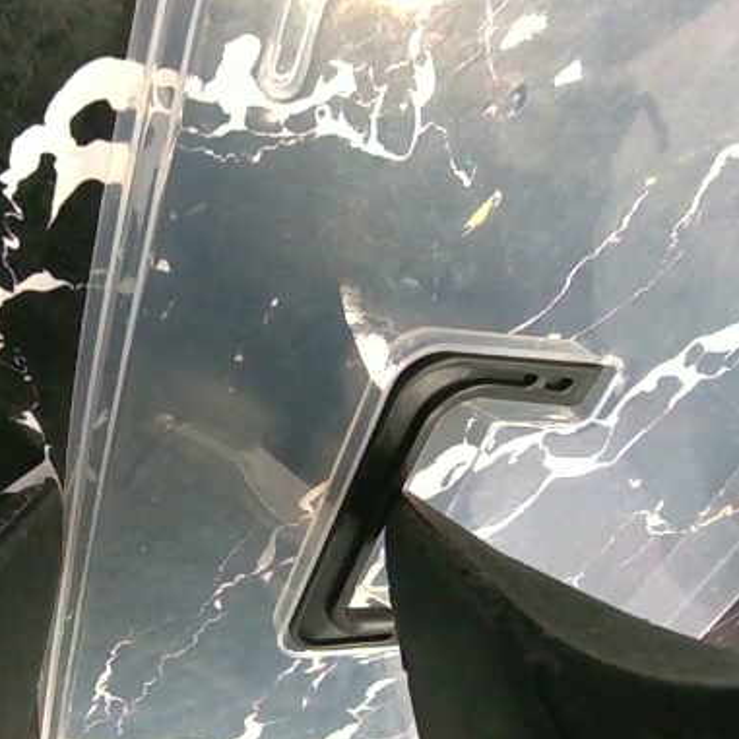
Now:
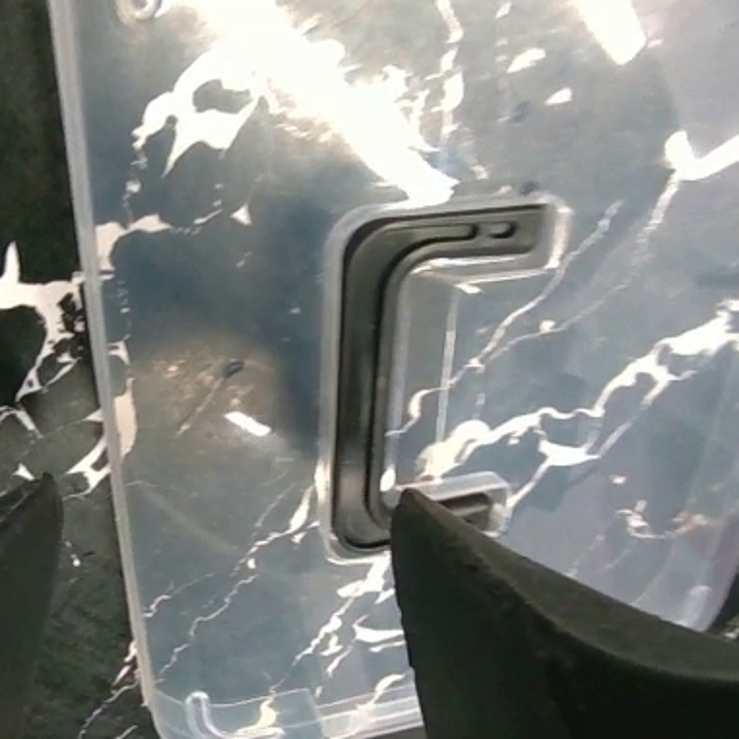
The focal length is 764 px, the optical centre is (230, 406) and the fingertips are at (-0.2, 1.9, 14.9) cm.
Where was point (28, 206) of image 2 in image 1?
out of view
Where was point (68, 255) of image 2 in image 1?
out of view
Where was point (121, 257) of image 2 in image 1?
[10, 322]
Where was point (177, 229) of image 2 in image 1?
[77, 285]
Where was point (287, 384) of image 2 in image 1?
[241, 431]
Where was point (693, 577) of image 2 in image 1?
[716, 564]
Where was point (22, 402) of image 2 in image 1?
out of view
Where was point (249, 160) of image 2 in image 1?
[156, 194]
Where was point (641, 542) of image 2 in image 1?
[659, 538]
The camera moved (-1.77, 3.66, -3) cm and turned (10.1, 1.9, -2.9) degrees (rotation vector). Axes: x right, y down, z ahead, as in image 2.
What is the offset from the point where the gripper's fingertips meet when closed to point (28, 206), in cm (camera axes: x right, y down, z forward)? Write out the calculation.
Same point in image 1: out of view, so can't triangulate
Depth: about 14.5 cm
Right of the camera = (x - centre x) * depth / focal length = (28 - 230) * 14.5 / 764 = -3.8 cm
Down from the camera = (y - centre y) * depth / focal length = (206 - 406) * 14.5 / 764 = -3.8 cm
Offset = (right, down, depth) - fingertips = (-3.8, -3.8, 14.5) - (-0.2, 1.9, 14.9) = (-3.6, -5.7, -0.4) cm
Would closing now pinch that exact spot? no
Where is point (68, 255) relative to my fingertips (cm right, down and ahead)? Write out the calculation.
Same point in image 1: out of view, so can't triangulate
Depth: about 15.1 cm
Right of the camera = (x - centre x) * depth / focal length = (68 - 230) * 15.1 / 764 = -3.2 cm
Down from the camera = (y - centre y) * depth / focal length = (255 - 406) * 15.1 / 764 = -3.0 cm
Offset = (right, down, depth) - fingertips = (-3.2, -3.0, 15.1) - (-0.2, 1.9, 14.9) = (-3.0, -4.9, 0.2) cm
Would closing now pinch that exact spot? no
